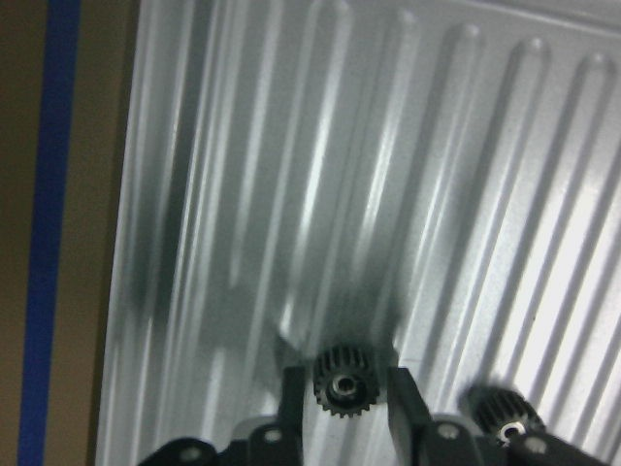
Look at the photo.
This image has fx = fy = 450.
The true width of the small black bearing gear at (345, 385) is twenty-one millimetres.
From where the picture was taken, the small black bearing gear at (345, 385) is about one hundred fifty-one millimetres away.
